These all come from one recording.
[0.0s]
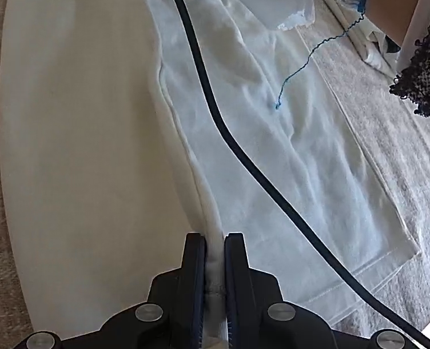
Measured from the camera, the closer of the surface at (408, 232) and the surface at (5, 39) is the surface at (5, 39).
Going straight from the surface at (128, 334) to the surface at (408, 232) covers 0.264 metres.
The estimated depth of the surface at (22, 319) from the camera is 0.099 metres.
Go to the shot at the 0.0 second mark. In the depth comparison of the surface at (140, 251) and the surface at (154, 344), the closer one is the surface at (154, 344).
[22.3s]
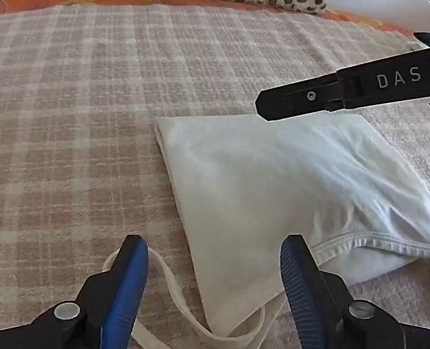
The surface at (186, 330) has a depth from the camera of 0.192 metres.
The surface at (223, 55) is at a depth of 0.383 metres.
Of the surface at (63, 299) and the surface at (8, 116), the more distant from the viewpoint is the surface at (8, 116).
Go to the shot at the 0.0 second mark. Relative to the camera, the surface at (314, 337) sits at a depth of 0.069 metres.
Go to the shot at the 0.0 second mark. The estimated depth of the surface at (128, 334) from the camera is 0.070 metres.
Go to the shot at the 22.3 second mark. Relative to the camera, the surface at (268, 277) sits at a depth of 0.220 metres.
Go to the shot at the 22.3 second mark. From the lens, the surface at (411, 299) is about 0.226 metres away.
